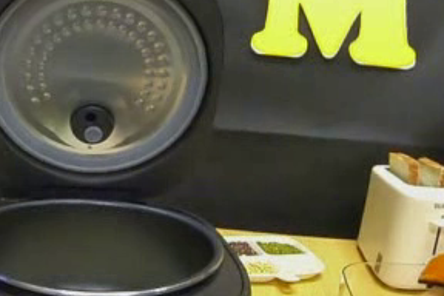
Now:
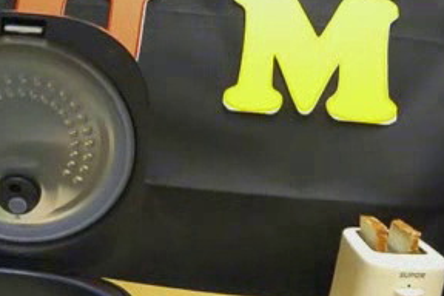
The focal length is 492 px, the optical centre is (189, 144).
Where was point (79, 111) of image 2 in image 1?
[157, 41]
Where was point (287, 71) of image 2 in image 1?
[311, 17]
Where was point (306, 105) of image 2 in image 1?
[329, 50]
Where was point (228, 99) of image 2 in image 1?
[256, 43]
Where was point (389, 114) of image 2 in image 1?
[408, 60]
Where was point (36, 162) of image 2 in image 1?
[112, 91]
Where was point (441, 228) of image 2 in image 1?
out of view
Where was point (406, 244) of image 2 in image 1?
[435, 179]
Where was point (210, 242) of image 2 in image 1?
[241, 184]
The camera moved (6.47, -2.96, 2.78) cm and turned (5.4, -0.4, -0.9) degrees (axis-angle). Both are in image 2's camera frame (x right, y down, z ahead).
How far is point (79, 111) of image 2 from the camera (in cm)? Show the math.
In image 1: (157, 41)
Lens distortion: too large to triangulate
Depth by eye: about 38.8 cm
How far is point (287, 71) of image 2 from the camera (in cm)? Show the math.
In image 1: (311, 17)
Lens distortion: too large to triangulate
Depth by eye: about 87.3 cm
